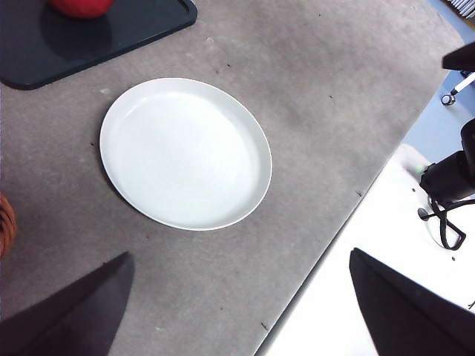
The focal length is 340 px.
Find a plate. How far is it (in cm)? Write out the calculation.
Location: (185, 152)
Edges: (106, 114), (265, 193)
Size in pixels = √((265 − 106)² + (193 − 114)²) = 178 px
Physical size ≈ 18.7 cm
Distance = focal length × physical size / size in pixels = 340 × 18.7 / 178 = 35.7 cm
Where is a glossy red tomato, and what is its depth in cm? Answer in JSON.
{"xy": [84, 12], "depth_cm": 37.9}
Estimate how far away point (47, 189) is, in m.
0.306
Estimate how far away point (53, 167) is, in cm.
31.7
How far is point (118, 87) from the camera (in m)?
0.382
